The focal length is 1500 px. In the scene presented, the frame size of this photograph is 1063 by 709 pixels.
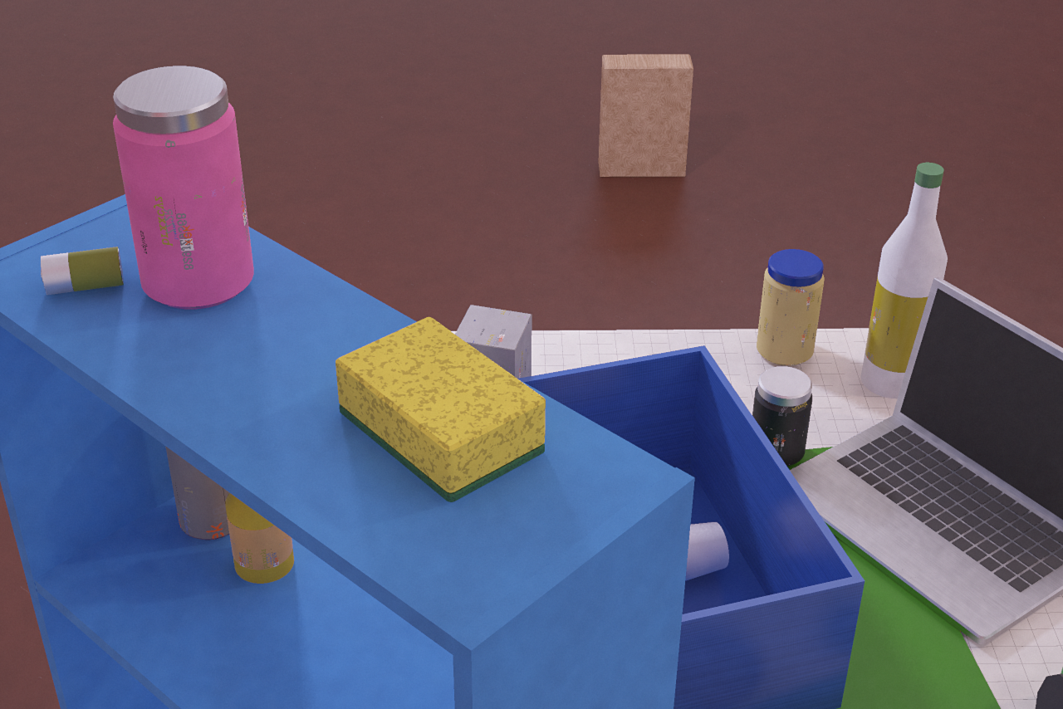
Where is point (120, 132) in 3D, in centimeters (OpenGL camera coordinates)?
(-25.2, 13.6, -92.2)

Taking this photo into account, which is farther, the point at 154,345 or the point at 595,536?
the point at 154,345

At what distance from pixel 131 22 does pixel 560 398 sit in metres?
3.392

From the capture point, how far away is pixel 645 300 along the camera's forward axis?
337.5cm

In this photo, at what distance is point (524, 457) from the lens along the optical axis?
86.0 centimetres

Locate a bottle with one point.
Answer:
[904,286]

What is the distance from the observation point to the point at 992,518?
165.7 cm

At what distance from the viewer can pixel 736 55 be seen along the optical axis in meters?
4.423

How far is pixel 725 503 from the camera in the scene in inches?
64.79

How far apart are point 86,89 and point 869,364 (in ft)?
9.791

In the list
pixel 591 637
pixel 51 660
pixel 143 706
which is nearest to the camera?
pixel 591 637

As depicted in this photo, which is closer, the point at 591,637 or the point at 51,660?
the point at 591,637

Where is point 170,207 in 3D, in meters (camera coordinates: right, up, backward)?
(-0.225, 0.091, -0.936)

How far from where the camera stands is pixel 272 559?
1.166m

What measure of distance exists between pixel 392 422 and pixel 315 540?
8.2 centimetres

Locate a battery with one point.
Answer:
(81,271)

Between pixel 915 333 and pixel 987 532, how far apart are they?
0.274 meters

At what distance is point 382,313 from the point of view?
0.986 m

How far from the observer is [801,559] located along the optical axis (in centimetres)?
146.6
